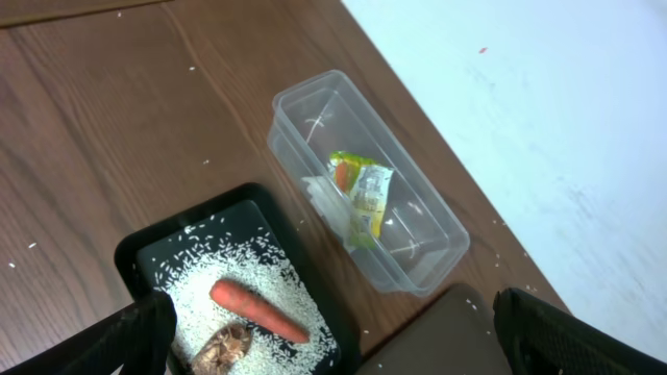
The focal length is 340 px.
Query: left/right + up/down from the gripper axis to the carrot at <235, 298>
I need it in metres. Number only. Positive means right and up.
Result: [-0.117, -0.215]
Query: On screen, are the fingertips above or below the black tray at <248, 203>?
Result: below
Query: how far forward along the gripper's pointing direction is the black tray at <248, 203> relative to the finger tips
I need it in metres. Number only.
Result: 0.339
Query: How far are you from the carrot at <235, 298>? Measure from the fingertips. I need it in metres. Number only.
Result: 0.332
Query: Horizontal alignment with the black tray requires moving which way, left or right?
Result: left
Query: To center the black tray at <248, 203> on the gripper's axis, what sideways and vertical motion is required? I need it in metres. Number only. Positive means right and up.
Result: [-0.120, -0.153]
